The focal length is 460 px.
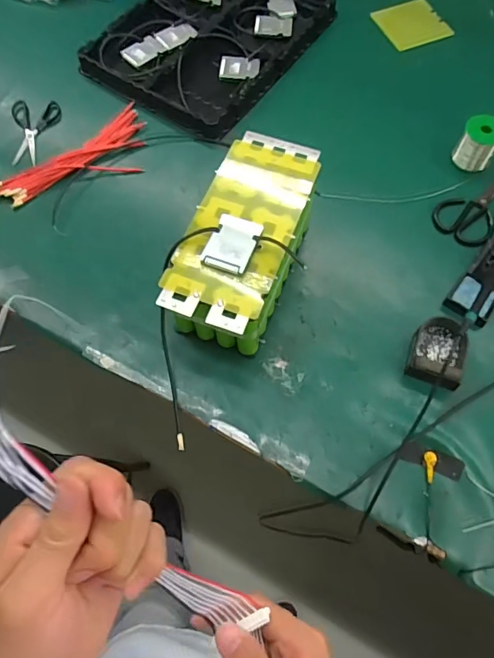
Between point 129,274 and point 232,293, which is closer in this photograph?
point 232,293

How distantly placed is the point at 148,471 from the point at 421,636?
80.3 centimetres

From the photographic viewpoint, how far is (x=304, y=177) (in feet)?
2.188

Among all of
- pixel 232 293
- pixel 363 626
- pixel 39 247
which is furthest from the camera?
pixel 363 626

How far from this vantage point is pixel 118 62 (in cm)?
96.4

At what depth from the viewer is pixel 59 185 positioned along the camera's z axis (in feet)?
2.712

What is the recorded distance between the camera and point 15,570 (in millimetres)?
205

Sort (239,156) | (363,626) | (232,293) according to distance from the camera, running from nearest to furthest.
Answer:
(232,293), (239,156), (363,626)

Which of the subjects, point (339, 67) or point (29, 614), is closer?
point (29, 614)

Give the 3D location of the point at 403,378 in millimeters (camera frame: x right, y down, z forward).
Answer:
(234, 74, 685)

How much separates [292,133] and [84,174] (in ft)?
1.339

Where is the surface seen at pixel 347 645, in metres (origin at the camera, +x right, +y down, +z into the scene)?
(0.258, 0.809, 1.172)

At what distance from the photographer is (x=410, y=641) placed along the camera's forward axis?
1116 millimetres

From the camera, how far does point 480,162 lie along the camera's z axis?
843 millimetres

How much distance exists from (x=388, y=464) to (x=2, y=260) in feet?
2.240

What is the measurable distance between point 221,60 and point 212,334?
2.027ft

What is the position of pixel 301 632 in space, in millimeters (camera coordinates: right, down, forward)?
(35, 194, 293)

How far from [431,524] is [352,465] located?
12.2 cm

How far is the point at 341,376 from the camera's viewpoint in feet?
2.242

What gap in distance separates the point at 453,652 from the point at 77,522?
124.8 centimetres

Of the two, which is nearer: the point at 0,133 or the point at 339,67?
the point at 0,133

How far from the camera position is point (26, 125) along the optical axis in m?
0.882

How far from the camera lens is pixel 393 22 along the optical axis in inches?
40.09
